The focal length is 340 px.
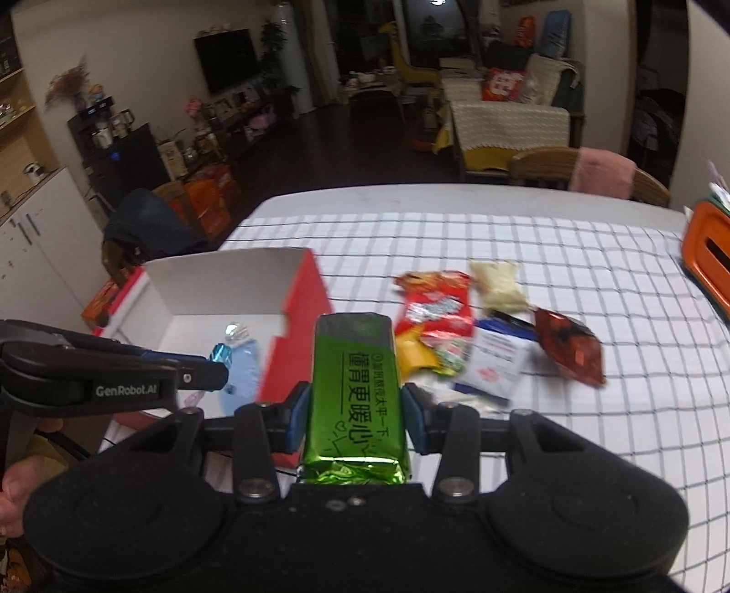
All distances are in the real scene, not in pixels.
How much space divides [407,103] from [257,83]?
1904 mm

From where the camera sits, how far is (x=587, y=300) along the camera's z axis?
0.382 metres

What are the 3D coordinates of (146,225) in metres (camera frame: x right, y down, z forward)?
(-0.618, -0.251, 0.833)

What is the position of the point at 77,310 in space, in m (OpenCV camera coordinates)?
(-1.621, -0.004, 1.474)

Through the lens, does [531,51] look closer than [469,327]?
No

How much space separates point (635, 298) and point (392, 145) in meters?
2.717

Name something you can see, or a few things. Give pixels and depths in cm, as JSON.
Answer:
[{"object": "green foil bar", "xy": [354, 392], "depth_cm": 14.0}]

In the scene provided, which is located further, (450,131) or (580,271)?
(450,131)

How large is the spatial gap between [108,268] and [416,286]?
2.647 ft

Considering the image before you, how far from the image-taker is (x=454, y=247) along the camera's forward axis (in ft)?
1.636

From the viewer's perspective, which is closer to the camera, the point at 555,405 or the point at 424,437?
the point at 424,437

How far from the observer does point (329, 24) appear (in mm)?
3470

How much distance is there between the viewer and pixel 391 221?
574mm

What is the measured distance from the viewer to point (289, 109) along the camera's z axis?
3.806 meters

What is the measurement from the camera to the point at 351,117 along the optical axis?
3396 millimetres

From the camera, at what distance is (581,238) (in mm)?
464

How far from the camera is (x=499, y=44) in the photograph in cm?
269.2

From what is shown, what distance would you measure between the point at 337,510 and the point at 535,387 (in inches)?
13.20
